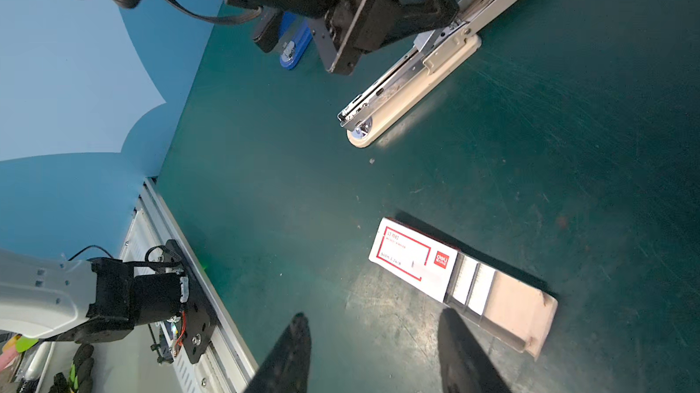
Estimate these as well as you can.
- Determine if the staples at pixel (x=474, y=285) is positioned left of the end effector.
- No
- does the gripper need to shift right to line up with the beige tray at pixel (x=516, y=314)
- Yes
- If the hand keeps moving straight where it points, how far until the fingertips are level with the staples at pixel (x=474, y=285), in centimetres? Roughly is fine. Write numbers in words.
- Nine centimetres
